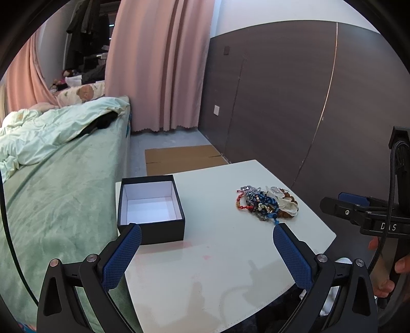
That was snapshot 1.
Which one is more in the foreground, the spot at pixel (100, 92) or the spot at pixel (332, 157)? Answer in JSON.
{"estimate": "spot at pixel (332, 157)"}
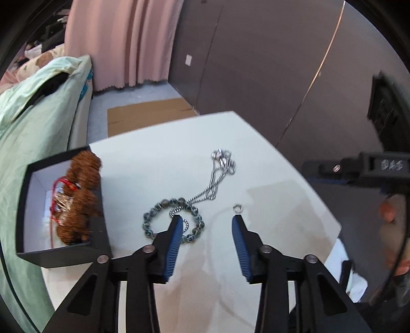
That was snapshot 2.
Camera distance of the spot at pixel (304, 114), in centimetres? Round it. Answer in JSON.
{"estimate_cm": 50}
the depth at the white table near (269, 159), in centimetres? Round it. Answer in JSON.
{"estimate_cm": 28}
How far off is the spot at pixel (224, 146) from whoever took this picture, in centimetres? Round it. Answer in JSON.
{"estimate_cm": 27}
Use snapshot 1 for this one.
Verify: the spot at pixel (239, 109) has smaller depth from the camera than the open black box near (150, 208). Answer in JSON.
{"estimate": false}
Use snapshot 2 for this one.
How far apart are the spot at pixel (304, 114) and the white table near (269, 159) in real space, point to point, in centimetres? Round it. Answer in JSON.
{"estimate_cm": 40}
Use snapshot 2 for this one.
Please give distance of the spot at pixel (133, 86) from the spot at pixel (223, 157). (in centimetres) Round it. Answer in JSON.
{"estimate_cm": 152}
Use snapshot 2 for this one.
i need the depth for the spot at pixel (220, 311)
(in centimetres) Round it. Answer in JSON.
{"estimate_cm": 12}
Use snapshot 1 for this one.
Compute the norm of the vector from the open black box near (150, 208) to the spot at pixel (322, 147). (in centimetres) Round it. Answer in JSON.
{"estimate_cm": 72}
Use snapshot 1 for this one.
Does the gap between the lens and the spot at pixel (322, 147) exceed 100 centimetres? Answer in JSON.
{"estimate": false}
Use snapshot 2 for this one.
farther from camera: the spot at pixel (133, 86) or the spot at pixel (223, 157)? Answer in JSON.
{"estimate": "spot at pixel (133, 86)"}
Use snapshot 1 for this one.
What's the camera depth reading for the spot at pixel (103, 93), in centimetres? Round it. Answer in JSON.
{"estimate_cm": 122}
